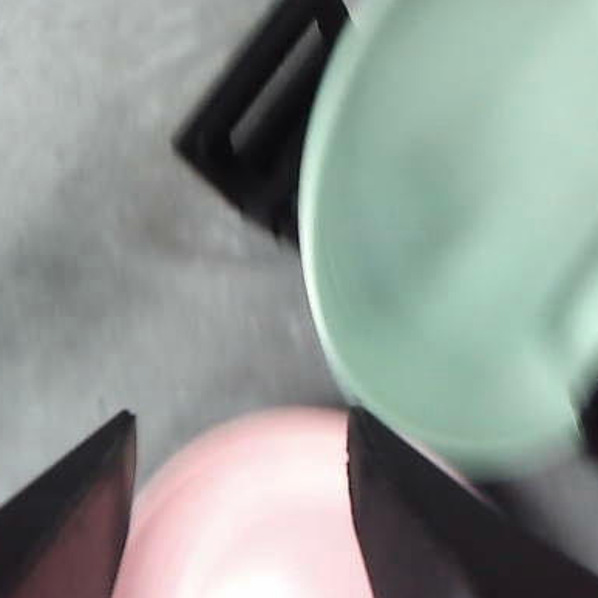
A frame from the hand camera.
| left or right from the jaws to the green plate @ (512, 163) | right |
| gripper line to the green plate, vertical (wrist cam) (millimeters; positive means down) | -11 |
| the green plate camera distance (millimeters) | 272 |
